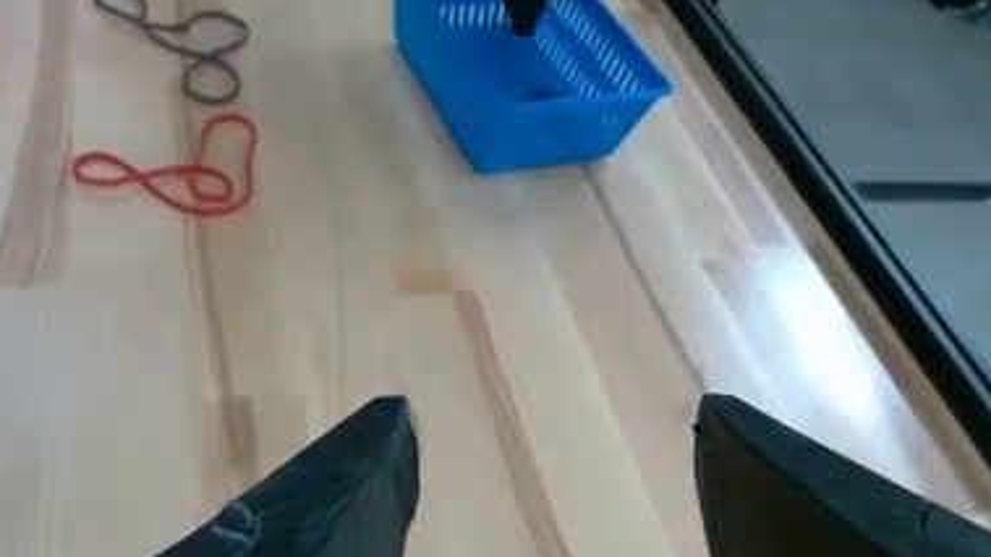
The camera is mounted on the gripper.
- end effector advance needed to reach the blue basket near x=537, y=116: 33.4 centimeters
